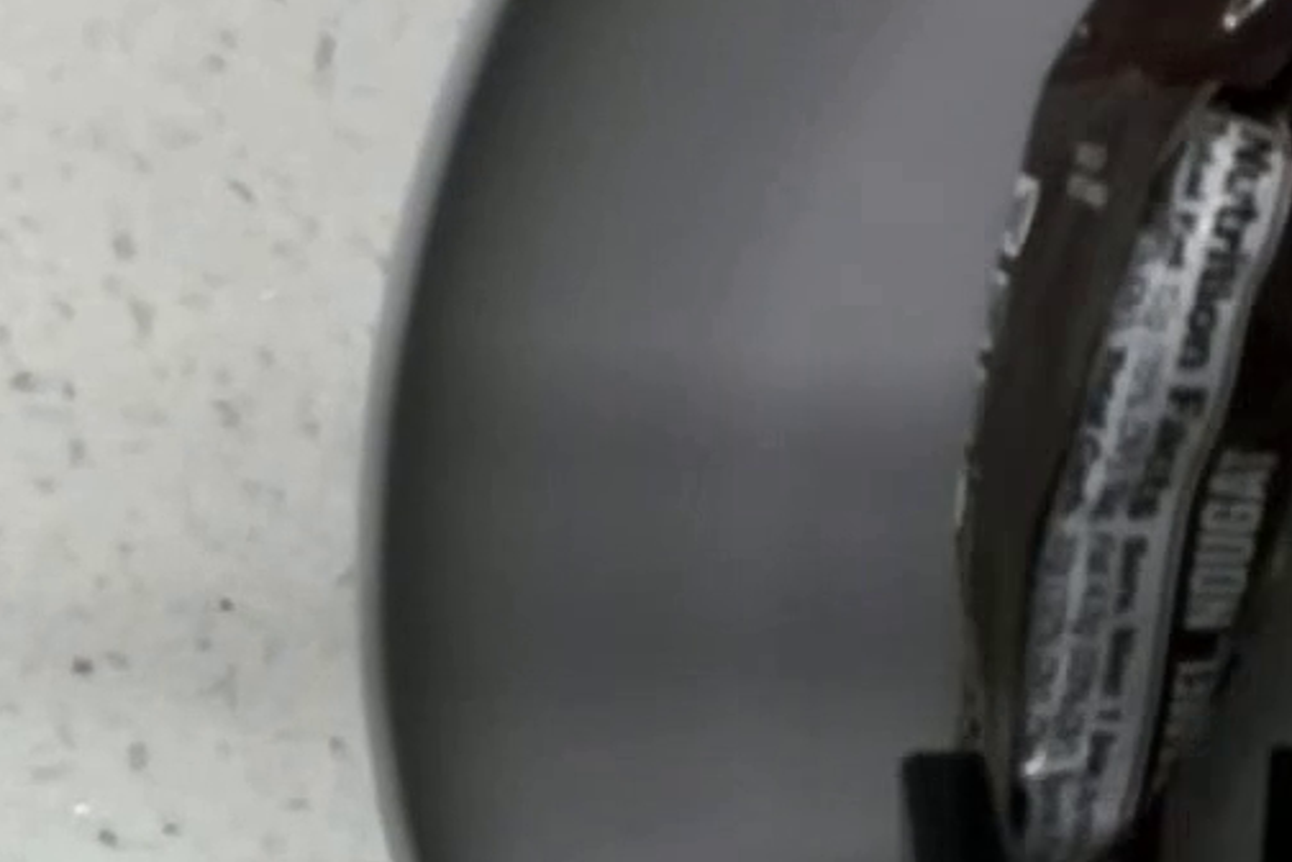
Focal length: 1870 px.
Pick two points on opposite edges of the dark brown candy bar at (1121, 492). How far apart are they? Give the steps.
Real size ~ 2.7 cm
Edge pixels: (970, 455), (1277, 530)
Apparent size = sqrt((1277 - 970)**2 + (530 - 455)**2) = 316 px
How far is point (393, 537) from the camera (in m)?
0.168
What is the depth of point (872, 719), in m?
0.192
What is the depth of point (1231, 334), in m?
0.147
